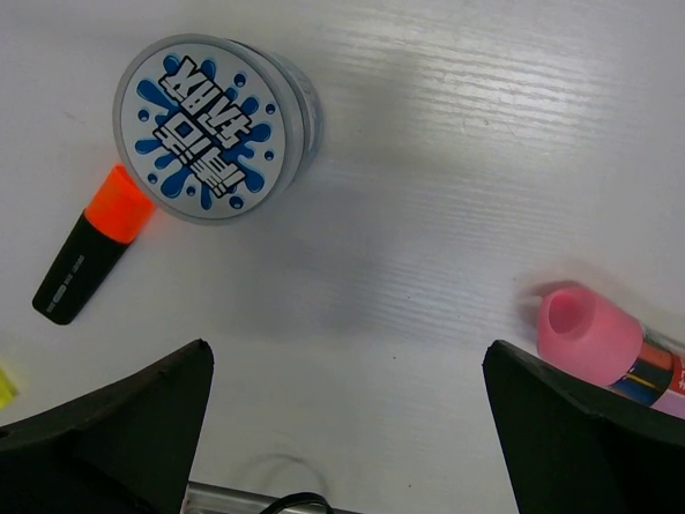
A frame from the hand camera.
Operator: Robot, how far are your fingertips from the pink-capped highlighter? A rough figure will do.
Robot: 124 millimetres.
